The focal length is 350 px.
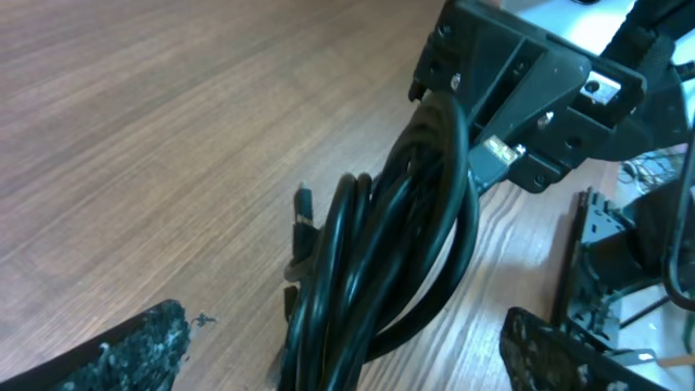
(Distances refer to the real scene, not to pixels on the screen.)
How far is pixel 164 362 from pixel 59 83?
0.416 m

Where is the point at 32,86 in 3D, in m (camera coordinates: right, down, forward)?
(-0.323, -0.112, 0.356)

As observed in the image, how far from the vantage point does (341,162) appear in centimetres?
43.0

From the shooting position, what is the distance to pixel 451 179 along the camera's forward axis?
97 millimetres

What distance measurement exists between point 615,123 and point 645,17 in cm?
8.3

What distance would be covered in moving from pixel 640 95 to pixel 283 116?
14.06 inches

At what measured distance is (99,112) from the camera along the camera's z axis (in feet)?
1.196

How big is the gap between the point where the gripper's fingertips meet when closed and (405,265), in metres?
0.024

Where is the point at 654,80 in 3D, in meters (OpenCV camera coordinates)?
(0.190, -0.072, 0.216)

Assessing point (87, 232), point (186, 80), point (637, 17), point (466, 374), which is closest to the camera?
point (637, 17)

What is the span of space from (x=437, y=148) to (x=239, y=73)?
409 millimetres

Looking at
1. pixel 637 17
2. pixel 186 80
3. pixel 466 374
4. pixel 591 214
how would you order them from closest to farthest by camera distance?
pixel 637 17 → pixel 466 374 → pixel 186 80 → pixel 591 214

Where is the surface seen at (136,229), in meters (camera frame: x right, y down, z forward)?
(-0.194, 0.031, 0.320)

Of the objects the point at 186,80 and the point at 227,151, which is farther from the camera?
the point at 186,80

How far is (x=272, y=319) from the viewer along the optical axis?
31.8 cm

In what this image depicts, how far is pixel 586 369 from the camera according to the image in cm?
6.3

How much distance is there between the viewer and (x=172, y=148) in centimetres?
37.0

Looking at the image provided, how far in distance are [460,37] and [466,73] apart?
32 mm

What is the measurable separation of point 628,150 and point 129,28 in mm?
532

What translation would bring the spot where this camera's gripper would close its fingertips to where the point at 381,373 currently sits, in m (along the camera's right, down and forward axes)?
(0.032, 0.130, 0.229)

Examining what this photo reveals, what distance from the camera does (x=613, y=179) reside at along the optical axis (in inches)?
23.34

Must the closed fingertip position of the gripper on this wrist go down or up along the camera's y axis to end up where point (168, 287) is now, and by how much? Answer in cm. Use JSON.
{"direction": "down", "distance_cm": 4.6}

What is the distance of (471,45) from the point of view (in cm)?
15.7

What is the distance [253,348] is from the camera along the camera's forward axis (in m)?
0.302

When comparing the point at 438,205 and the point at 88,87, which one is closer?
the point at 438,205

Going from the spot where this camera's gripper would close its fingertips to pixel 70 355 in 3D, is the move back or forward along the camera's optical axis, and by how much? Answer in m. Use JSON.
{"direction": "back", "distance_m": 0.033}
